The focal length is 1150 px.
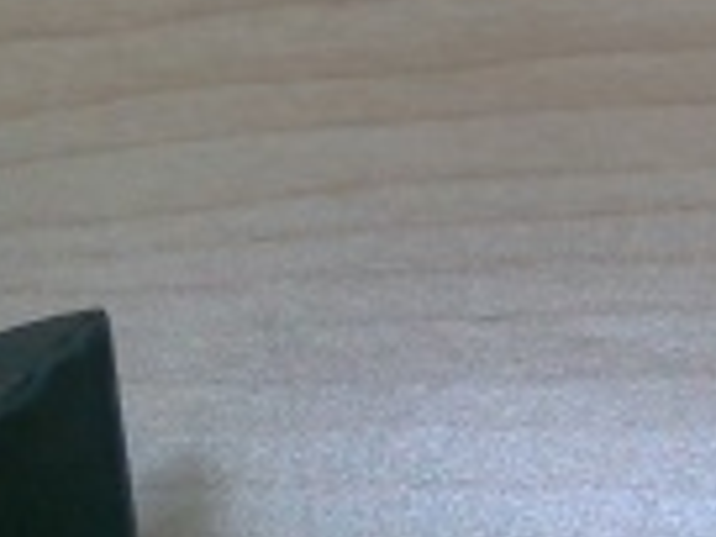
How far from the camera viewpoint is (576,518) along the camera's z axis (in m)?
0.105

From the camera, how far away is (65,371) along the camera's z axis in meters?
0.082

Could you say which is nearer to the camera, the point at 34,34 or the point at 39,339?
the point at 39,339

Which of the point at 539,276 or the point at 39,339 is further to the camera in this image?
the point at 539,276

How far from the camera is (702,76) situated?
0.125m

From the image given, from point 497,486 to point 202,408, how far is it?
3.0cm

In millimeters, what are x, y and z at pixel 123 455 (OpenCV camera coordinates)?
(-17, 14, 89)

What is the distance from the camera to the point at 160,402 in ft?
0.382

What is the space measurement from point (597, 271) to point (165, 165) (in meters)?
0.048

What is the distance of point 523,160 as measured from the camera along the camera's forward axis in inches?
4.86

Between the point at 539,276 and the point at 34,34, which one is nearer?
the point at 539,276

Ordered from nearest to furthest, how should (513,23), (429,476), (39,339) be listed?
1. (39,339)
2. (429,476)
3. (513,23)

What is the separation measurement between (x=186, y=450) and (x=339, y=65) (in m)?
0.046

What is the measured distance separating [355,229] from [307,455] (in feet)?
0.082

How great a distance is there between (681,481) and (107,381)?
5.3 cm

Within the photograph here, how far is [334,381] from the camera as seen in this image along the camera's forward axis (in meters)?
0.115

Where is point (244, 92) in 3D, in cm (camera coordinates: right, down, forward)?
(-1.2, -2.0, 13.2)

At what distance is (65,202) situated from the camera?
0.128 metres

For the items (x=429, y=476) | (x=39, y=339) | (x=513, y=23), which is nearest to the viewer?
(x=39, y=339)

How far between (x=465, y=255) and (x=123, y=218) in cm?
3.6

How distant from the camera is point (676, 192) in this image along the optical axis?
0.119m

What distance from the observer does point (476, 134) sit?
0.126 m

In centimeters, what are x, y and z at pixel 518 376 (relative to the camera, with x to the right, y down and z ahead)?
(1.6, 1.1, 11.2)
